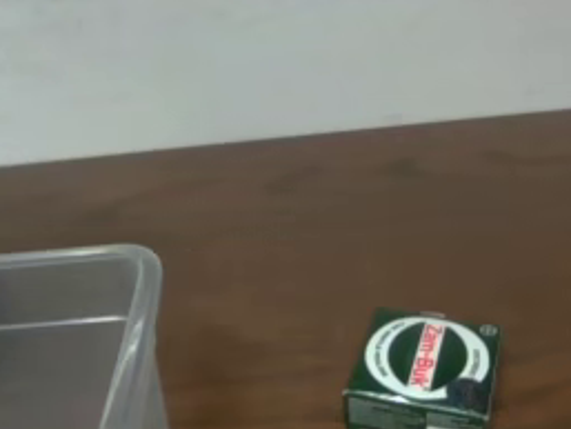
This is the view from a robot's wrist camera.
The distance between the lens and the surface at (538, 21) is 57 centimetres.
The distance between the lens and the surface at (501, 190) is 50 centimetres.
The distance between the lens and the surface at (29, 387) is 32 centimetres.
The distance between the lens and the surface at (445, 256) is 44 centimetres.
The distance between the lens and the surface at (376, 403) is 31 centimetres.
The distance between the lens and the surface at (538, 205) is 48 centimetres.
